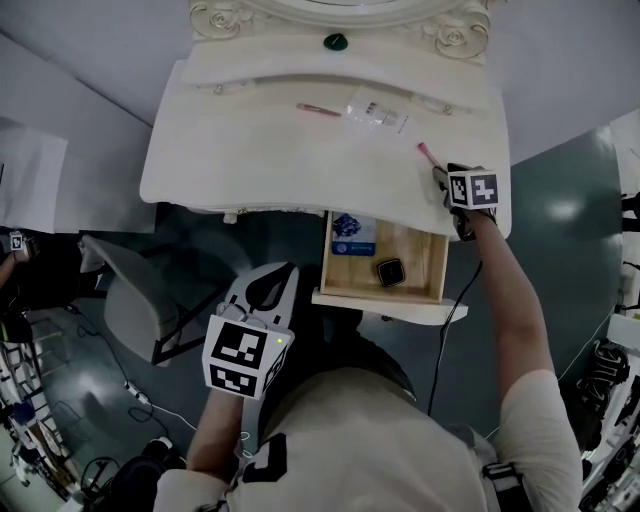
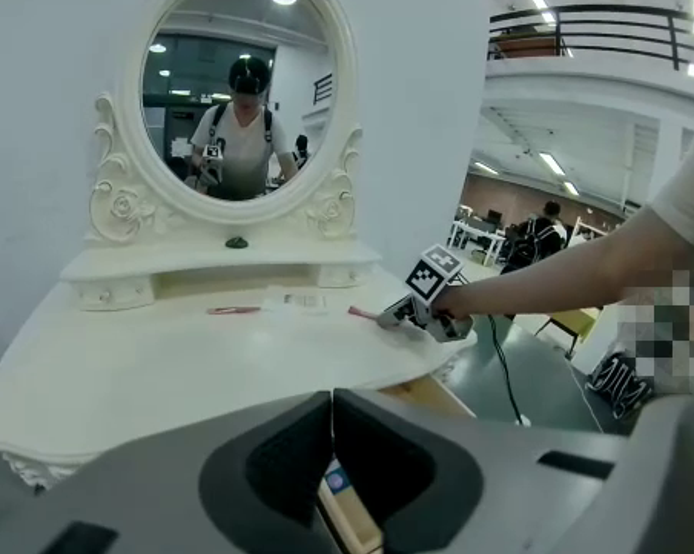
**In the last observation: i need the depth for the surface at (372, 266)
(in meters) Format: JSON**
{"value_m": 0.654}

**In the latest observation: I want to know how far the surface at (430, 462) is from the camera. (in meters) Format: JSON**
{"value_m": 0.055}

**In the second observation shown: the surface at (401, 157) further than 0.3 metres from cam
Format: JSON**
{"value": true}

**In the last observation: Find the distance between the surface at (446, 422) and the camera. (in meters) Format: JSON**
{"value_m": 0.072}

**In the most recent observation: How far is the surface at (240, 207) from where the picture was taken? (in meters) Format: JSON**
{"value_m": 0.500}

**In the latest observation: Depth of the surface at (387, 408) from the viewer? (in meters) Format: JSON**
{"value_m": 0.085}

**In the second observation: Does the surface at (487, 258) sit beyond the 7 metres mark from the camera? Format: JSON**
{"value": false}

